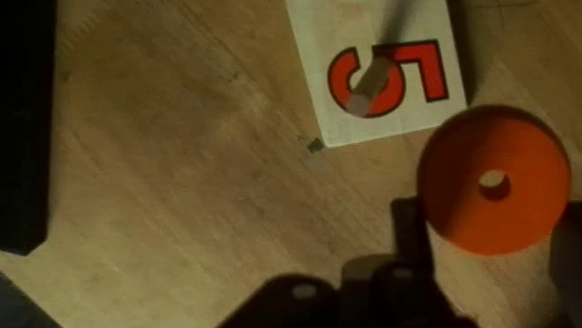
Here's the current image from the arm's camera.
What does the orange disc located at [496, 165] measure across?

0.036 meters

Camera-to-orange disc located at [496, 165] range?

0.156 meters

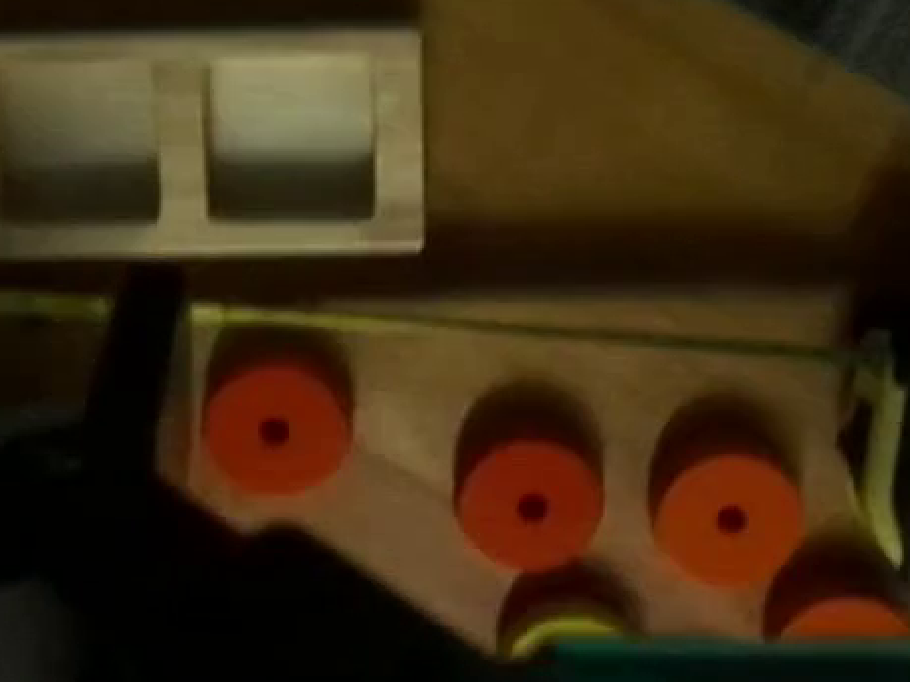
What does the round orange disc located at [732, 524] measure across?

0.034 meters

Camera-to-narrow light-wood board located at [90, 143] range?

0.344 meters

